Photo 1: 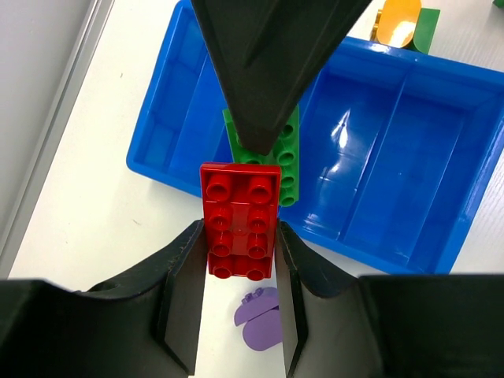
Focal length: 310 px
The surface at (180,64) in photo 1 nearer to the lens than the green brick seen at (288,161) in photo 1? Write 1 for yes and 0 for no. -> 0
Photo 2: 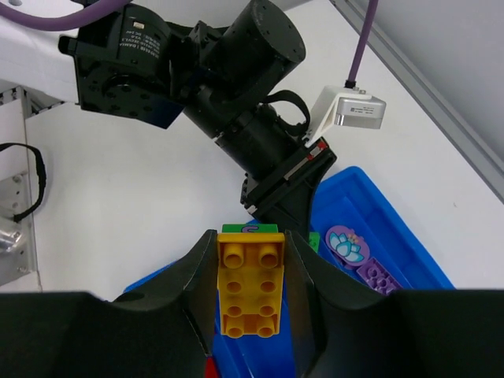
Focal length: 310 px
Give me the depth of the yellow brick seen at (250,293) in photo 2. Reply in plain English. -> The camera is 14.9 centimeters from the yellow brick seen at (250,293) in photo 2.
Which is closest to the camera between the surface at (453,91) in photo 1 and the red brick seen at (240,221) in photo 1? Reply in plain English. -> The red brick seen at (240,221) in photo 1 is closer.
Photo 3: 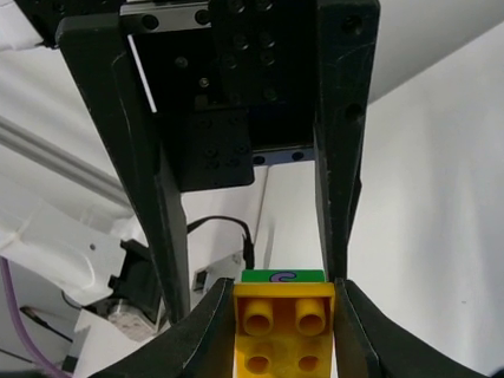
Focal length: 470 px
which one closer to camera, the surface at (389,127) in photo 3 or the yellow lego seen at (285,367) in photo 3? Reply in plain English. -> The yellow lego seen at (285,367) in photo 3 is in front.
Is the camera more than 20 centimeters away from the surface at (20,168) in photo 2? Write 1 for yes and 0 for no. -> 1
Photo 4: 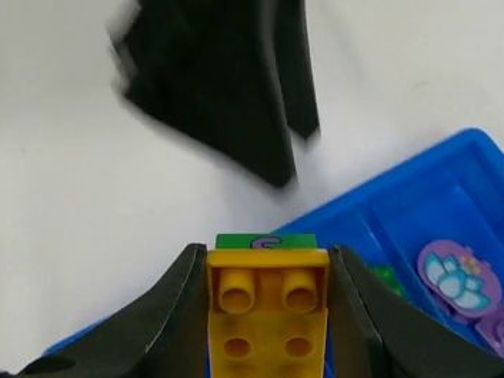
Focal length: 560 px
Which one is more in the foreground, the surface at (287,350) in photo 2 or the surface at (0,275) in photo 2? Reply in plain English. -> It's the surface at (287,350) in photo 2.
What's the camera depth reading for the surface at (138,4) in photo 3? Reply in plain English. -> It's 17.5 centimeters away.
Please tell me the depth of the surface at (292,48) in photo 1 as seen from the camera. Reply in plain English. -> The depth is 10.0 centimeters.
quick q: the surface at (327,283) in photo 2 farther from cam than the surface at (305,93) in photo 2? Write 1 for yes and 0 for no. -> 0
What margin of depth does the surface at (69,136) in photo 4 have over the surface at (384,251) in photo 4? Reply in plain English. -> About 11.5 centimeters further away.
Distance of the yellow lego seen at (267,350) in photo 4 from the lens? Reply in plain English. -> Roughly 14.9 centimeters from the viewpoint.
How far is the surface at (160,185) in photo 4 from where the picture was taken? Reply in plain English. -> Somewhere near 51.4 centimeters.
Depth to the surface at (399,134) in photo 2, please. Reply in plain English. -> 51.4 centimeters or so.
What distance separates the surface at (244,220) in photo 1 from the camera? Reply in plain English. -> Around 13.3 centimeters.
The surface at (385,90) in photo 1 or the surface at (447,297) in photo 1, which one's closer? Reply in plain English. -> Closer: the surface at (447,297) in photo 1
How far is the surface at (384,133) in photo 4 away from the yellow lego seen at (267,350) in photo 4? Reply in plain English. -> The distance is about 36.8 centimeters.
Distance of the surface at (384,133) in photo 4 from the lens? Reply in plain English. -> 48.7 centimeters or so.
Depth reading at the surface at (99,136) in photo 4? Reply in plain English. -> I'd say 54.8 centimeters.
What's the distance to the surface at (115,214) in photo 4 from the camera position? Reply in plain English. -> The surface at (115,214) in photo 4 sits about 51.1 centimeters away.
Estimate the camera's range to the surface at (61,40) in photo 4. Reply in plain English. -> Close to 60.8 centimeters.
